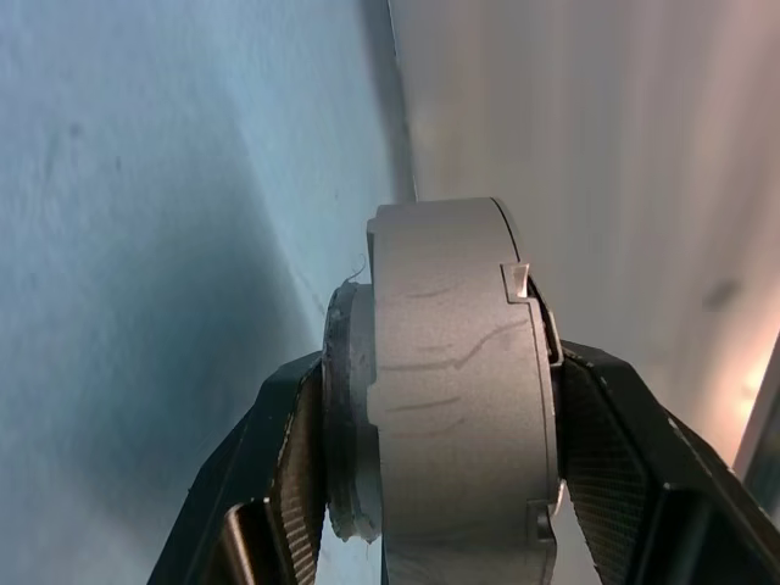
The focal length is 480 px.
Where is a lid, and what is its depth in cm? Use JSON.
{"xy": [344, 416], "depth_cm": 8.5}
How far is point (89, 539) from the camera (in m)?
0.082
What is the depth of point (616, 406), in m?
0.071
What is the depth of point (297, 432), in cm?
7.5
